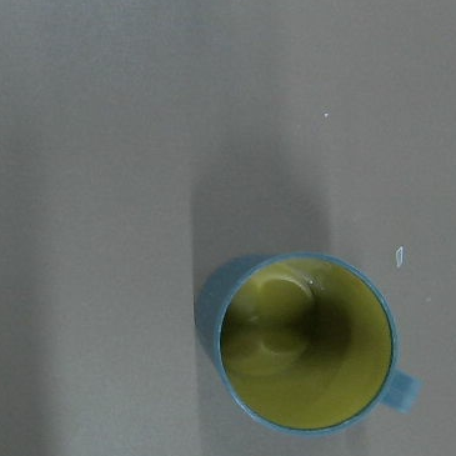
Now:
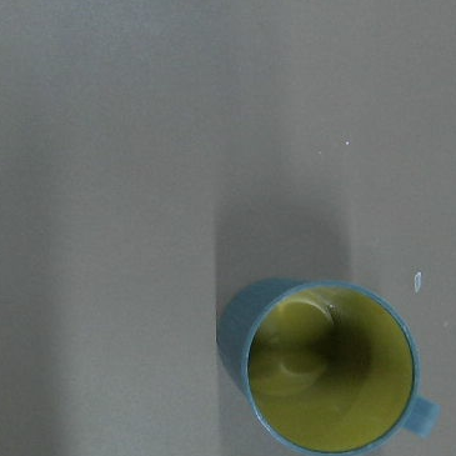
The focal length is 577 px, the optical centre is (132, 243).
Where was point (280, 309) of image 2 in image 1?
[258, 286]
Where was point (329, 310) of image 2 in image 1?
[308, 286]
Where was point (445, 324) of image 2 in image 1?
[427, 299]
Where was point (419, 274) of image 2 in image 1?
[400, 249]
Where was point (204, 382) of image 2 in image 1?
[182, 363]
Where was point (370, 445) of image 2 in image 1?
[349, 421]
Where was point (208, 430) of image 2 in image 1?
[186, 411]
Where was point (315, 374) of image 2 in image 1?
[296, 352]
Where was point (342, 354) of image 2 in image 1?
[323, 331]
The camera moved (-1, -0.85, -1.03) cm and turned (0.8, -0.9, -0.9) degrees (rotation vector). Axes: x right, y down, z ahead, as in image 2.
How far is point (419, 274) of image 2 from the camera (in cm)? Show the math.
Same point in image 1: (400, 249)
Lens distortion: small
Corrected for the turn = (400, 249) rotated by (-0.8, 0.9, 0.9) degrees = (411, 261)
Shift in y = 261 − 274 = -13 px
Pixels from centre = 261 − 243 = 18 px
Depth = (focal length × move down − pixels from centre × move ahead) / shift = (577 × (-0.85) − 18 × (-1.03)) / (-13) = (-490.45 − (-18.54)) / (-13) = -471.91 / (-13) = 36.3 cm
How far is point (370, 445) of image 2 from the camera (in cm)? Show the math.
Same point in image 1: (349, 421)
Lens distortion: small
Corrected for the turn = (349, 421) rotated by (-0.8, 0.9, 0.9) degrees = (357, 434)
Shift in x = 357 − 370 = -13 px
Pixels from centre = 357 − 132 = 225 px
Depth = (focal length × move right − pixels from centre × move ahead) / shift = (577 × (-1) − 225 × (-1.03)) / (-13) = (-577 − (-231.75)) / (-13) = -345.25 / (-13) = 26.6 cm
